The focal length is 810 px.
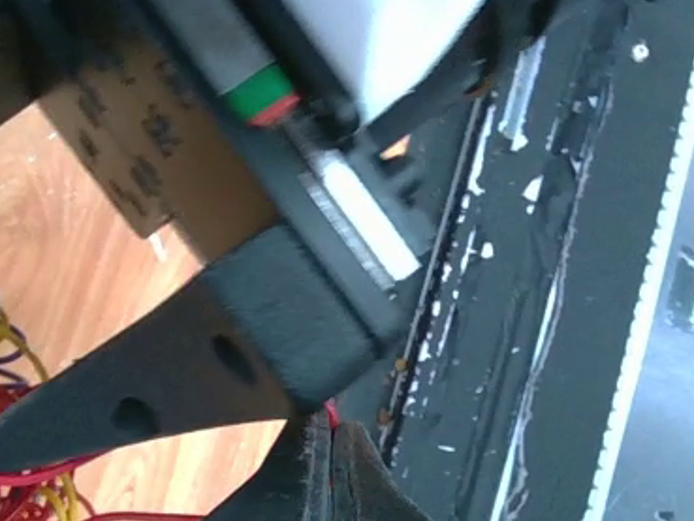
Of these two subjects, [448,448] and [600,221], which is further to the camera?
[600,221]

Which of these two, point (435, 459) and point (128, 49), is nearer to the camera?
point (128, 49)

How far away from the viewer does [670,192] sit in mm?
471

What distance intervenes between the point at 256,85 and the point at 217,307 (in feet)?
0.087

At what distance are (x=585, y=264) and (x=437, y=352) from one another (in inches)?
3.95

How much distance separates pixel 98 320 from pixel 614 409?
27.6 cm

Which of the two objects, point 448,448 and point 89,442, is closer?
point 89,442

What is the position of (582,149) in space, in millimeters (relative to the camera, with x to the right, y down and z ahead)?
(129, -60, 454)

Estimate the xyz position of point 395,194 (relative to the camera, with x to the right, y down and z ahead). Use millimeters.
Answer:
(6, -8, 106)

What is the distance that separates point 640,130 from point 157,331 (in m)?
0.414

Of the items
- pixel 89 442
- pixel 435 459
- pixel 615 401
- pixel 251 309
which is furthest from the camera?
pixel 615 401

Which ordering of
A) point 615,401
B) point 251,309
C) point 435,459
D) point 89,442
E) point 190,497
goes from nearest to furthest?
point 251,309 → point 89,442 → point 190,497 → point 435,459 → point 615,401

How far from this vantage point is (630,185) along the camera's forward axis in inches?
18.19

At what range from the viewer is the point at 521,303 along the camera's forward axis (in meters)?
0.433

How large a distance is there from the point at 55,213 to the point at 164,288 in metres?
0.058

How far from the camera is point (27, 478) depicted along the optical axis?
0.456 ft

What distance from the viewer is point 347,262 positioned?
97mm

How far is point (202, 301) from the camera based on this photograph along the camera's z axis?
9.8 centimetres

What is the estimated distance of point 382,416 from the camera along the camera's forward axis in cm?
40.9

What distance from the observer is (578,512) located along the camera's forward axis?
0.429 meters

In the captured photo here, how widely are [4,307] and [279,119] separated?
0.289m

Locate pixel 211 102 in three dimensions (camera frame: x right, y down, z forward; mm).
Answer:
(-16, -18, 97)

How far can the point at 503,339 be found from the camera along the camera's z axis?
0.428 meters
